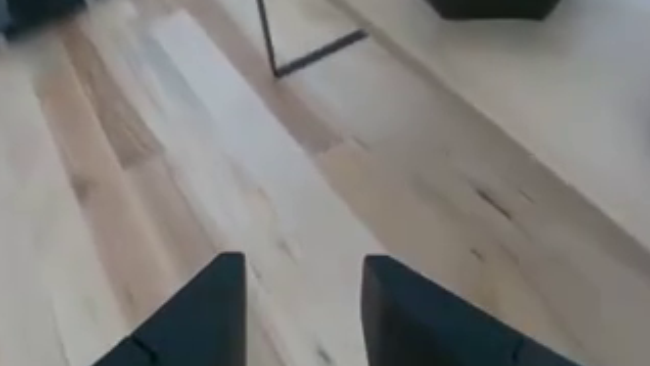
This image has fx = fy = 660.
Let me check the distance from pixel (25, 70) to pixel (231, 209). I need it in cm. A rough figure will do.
around 34 cm
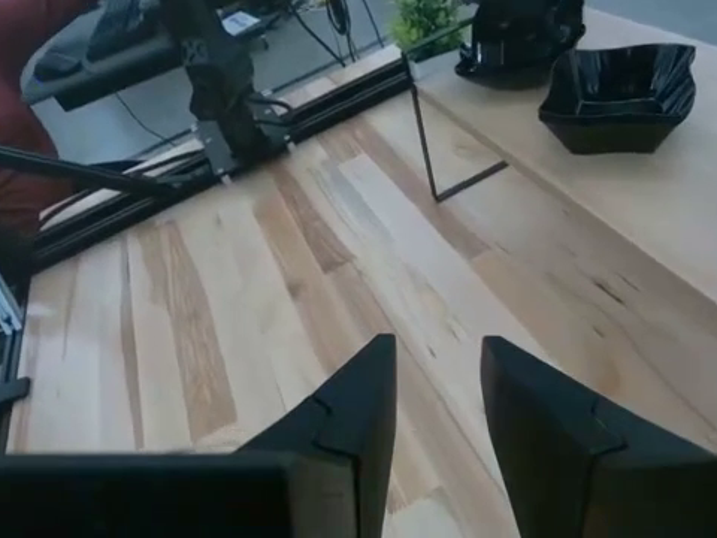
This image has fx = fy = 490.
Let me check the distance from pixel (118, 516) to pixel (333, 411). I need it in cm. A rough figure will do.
around 4 cm
